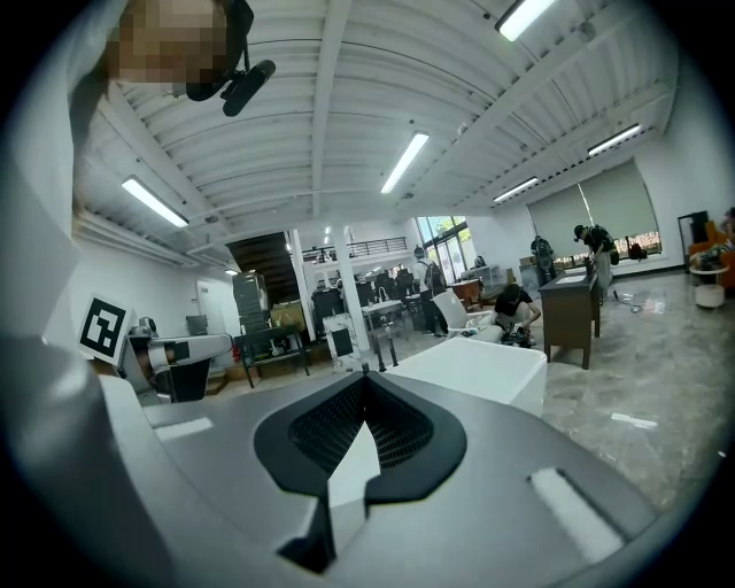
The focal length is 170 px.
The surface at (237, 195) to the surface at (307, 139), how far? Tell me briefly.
They're about 1.37 metres apart.
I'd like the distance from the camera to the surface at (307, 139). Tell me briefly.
Around 1.52 metres.
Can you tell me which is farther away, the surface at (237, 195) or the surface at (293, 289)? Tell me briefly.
It's the surface at (293, 289).
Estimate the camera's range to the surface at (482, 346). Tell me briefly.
0.99 metres.
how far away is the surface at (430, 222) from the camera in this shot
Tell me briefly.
About 4.89 metres from the camera.
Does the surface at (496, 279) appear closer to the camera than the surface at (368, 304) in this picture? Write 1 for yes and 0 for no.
0
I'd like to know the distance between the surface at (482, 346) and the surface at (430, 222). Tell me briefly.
Estimated: 4.71 metres.
